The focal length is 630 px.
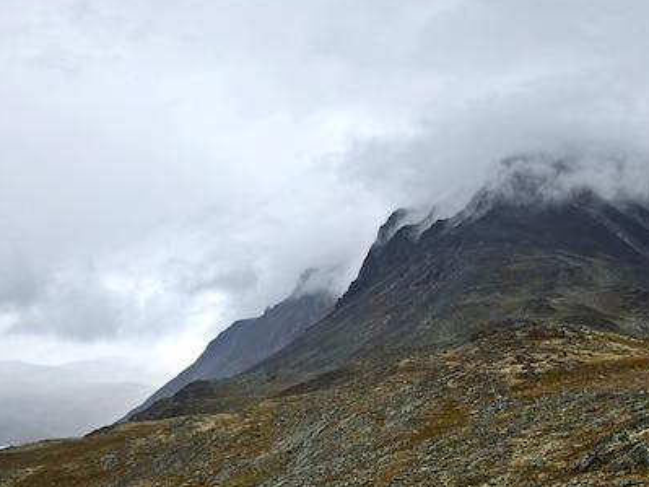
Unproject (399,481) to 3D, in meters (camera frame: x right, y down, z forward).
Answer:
(6.32, 20.04, 51.62)

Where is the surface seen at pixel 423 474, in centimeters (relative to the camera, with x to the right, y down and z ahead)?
(827, 1924, 5092)

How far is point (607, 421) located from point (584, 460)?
392 inches

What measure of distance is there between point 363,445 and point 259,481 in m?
15.1

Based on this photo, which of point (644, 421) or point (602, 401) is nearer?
point (644, 421)

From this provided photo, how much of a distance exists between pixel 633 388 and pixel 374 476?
26196 millimetres

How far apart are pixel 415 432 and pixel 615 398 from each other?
71.6ft

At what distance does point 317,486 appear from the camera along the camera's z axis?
61265 millimetres

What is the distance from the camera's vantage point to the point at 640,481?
3374 cm

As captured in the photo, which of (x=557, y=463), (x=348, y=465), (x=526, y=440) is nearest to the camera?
(x=557, y=463)

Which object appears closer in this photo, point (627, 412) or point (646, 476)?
point (646, 476)

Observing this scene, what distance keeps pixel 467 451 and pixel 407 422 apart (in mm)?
20952

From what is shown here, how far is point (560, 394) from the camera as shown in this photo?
65.3m

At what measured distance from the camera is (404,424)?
74.5 meters

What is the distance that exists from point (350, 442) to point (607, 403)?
104 ft

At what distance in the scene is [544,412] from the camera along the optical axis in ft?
193

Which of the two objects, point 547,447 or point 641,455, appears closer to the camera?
point 641,455

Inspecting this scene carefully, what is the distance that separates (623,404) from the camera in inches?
2047

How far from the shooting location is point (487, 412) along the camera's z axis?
67.7m

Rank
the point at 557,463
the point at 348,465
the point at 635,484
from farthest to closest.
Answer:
the point at 348,465, the point at 557,463, the point at 635,484

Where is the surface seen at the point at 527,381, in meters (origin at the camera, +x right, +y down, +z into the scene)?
(25.68, 17.53, 77.30)

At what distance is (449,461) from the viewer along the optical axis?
52440mm

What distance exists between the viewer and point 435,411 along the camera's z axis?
75.1 m
